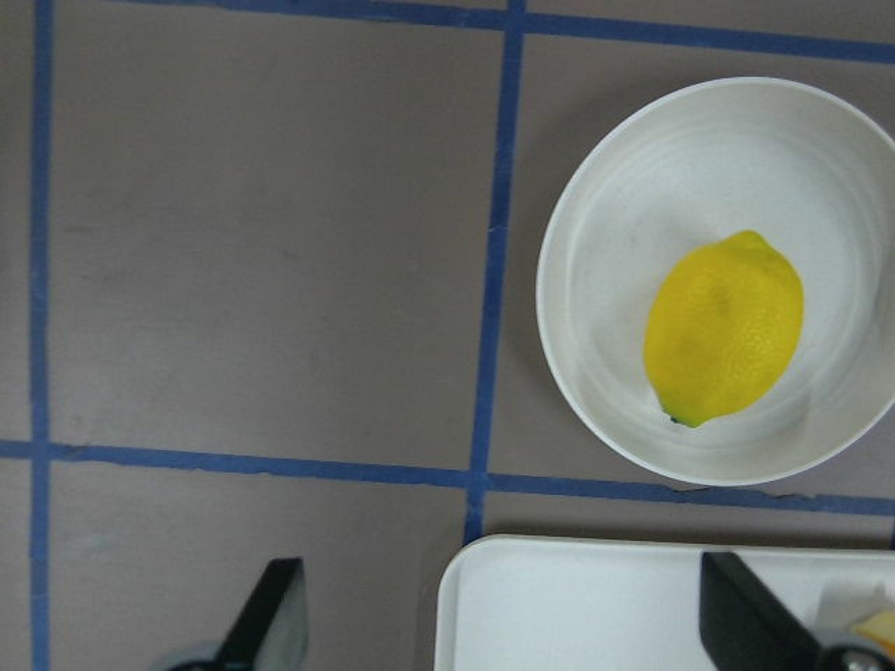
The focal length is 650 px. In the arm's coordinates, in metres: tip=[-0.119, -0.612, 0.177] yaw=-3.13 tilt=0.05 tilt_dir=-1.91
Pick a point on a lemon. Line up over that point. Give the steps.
Lemon: pixel (725, 313)
Spot straight below the gripper: (470, 422)
Gap right in the image: about 0.110 m
Gap up in the image: about 0.058 m
Image right, in the arm's axes = (cos(yaw), sin(yaw)) = (cos(-3.13), sin(-3.13)) = (-1.000, -0.012)
Image up, in the arm's axes = (-sin(yaw), cos(yaw)) = (0.012, -1.000)
Move = gap right * image right + gap up * image up = 0.110 * (-1.000, -0.012) + 0.058 * (0.012, -1.000) = (-0.109, -0.059) m
New position = tip + move = (-0.119, -0.612) + (-0.109, -0.059) = (-0.228, -0.671) m
Length of the move = sqrt((-0.109)^2 + (-0.059)^2) = 0.124 m
Lined up to begin with (within 0.02 m)? 0.124 >= 0.02, so no
